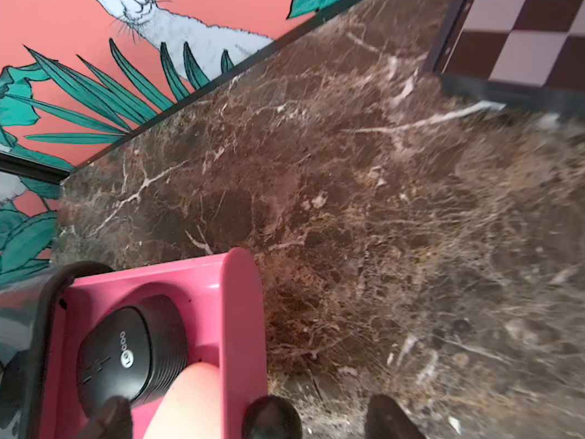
The horizontal offset in the image from the tool tip to the pink drawer near (236, 297) is 0.006 metres left.
Ignoring sideways offset, the pink drawer near (236, 297) is ahead of the fingertips along the approach axis by 0.097 metres.
